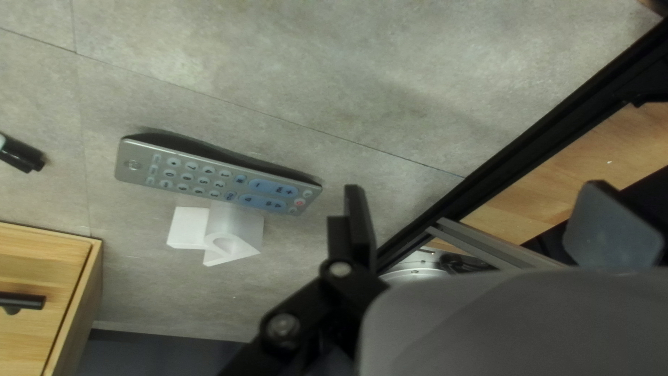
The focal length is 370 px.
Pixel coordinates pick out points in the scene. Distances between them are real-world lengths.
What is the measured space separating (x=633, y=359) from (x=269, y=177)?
0.249 metres

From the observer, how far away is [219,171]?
0.912 feet

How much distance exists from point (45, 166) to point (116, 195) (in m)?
0.057

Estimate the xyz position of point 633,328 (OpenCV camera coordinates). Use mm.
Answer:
(58, 26, 73)

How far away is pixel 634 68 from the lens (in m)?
0.224

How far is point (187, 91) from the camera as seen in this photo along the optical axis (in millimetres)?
248

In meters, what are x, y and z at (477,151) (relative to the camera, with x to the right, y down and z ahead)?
(0.118, -0.036, 0.302)

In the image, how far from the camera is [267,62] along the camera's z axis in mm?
231

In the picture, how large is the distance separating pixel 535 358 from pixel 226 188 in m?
0.260

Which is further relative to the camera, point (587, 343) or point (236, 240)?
point (236, 240)

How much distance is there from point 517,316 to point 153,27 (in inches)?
8.90

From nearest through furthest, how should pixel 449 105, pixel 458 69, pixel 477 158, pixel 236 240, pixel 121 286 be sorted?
pixel 458 69, pixel 449 105, pixel 477 158, pixel 236 240, pixel 121 286

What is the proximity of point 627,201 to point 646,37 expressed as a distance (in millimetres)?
154

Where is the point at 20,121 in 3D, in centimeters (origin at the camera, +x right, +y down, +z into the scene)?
(-22.0, -5.3, 26.6)

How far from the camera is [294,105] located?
0.850ft

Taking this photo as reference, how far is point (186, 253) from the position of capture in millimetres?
439

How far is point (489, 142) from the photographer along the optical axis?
294 millimetres

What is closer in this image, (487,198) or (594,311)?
(594,311)

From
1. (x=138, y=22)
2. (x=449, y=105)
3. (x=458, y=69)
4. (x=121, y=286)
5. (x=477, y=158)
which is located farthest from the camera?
(x=121, y=286)

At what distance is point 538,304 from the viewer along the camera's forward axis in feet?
0.256

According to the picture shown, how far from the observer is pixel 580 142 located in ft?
0.987

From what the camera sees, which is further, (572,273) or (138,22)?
(138,22)

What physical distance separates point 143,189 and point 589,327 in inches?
13.42
